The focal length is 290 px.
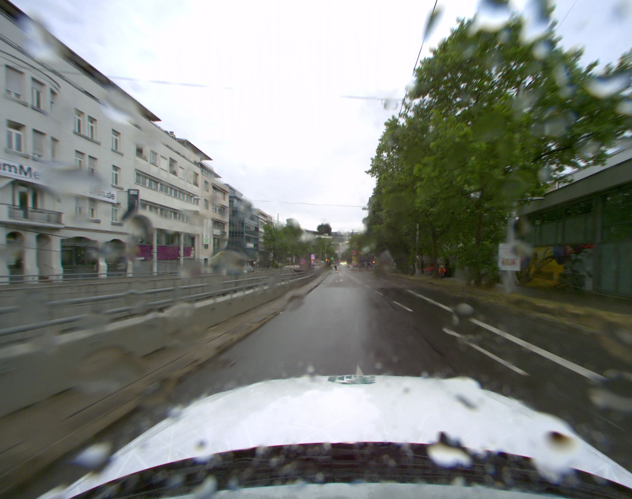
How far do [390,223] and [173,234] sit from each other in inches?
1416

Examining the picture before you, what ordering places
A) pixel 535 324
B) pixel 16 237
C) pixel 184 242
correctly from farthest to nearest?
pixel 184 242 → pixel 16 237 → pixel 535 324

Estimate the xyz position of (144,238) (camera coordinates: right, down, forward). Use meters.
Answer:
(-20.06, -1.16, 37.01)

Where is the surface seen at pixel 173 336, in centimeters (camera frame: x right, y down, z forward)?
(-249, 153, 538)

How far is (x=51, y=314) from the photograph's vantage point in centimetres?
1228

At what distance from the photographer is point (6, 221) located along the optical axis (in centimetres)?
2097

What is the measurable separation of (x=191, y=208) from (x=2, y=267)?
2657 centimetres

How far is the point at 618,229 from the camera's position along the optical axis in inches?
518

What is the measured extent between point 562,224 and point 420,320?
1605 centimetres

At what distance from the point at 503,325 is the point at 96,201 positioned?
110ft

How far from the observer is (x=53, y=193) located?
24527 mm

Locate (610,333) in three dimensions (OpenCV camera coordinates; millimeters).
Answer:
(6132, 1714, 5326)

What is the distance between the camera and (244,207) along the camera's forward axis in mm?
74673

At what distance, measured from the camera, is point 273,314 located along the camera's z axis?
9.16m

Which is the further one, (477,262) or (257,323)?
(477,262)

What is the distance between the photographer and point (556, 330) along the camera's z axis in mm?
6191

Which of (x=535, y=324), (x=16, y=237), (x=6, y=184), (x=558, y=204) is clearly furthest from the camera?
(x=16, y=237)

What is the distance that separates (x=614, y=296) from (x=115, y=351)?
17963mm

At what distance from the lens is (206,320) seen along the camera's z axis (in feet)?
22.1

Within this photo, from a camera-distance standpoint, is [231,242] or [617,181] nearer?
[617,181]

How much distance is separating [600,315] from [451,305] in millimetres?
4545

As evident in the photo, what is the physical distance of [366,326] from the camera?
23.5ft
